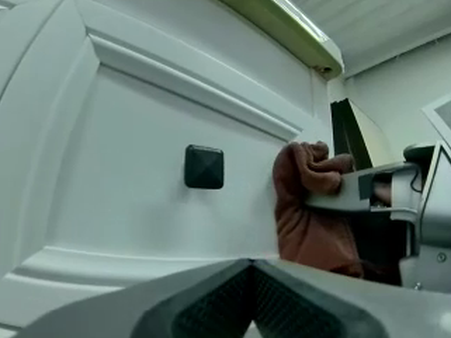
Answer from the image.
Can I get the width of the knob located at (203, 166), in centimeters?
I'd put it at 2.9 cm.
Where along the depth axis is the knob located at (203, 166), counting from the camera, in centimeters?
Maybe 14.8 cm.
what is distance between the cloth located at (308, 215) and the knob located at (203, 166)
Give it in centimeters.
Roughly 10.9 cm.
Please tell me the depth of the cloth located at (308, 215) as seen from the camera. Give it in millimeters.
Estimated at 189 mm.
